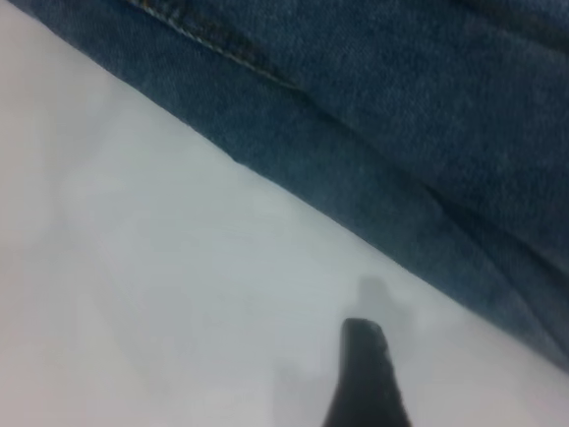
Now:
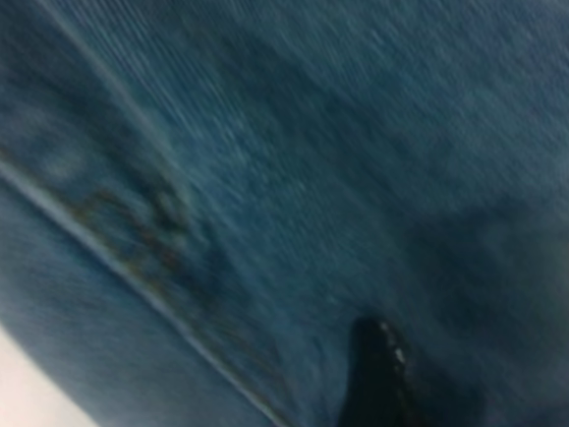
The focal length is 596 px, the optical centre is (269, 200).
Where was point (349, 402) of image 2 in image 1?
on the gripper
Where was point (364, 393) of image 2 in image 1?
on the gripper
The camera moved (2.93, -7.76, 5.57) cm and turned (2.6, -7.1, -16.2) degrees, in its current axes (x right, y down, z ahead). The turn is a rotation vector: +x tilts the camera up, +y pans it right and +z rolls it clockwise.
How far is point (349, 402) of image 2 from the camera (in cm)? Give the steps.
In image 1: it moves with the camera, so can't triangulate
Estimated depth ≈ 9.4 cm
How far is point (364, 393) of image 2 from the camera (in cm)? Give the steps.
In image 1: it moves with the camera, so can't triangulate
Estimated depth ≈ 9.6 cm
